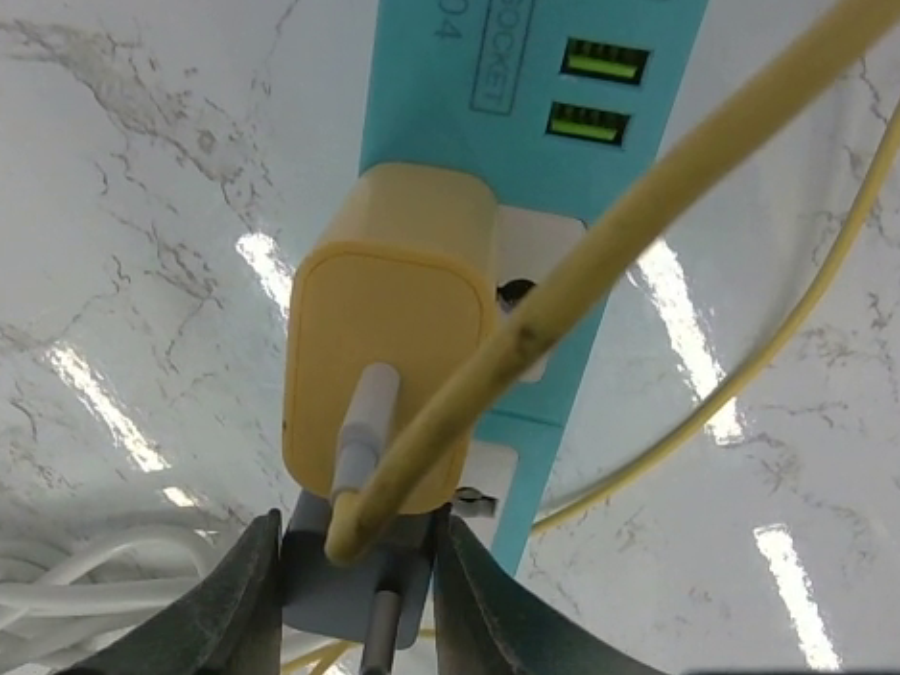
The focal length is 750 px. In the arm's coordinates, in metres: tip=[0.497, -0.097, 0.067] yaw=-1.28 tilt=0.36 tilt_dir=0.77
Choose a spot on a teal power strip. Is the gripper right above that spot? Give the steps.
Teal power strip: pixel (530, 79)
Spot straight below the gripper: (361, 531)
Gap right in the image ≈ 0.025 m
Gap up in the image ≈ 0.080 m
Image right, in the arm's axes = (cos(yaw), sin(yaw)) = (cos(-1.28), sin(-1.28)) = (0.287, -0.958)
Image up, in the arm's axes = (-sin(yaw), cos(yaw)) = (0.958, 0.287)
Move = gap right × image right + gap up × image up = 0.025 × (0.287, -0.958) + 0.080 × (0.958, 0.287) = (0.084, -0.001) m
Goal = tip + move = (0.497, -0.097) + (0.084, -0.001) = (0.581, -0.098) m
Distance to move = √(0.084² + (-0.001)²) = 0.084 m
Lined up (within 0.02 m)? 0.084 ≥ 0.02, so no
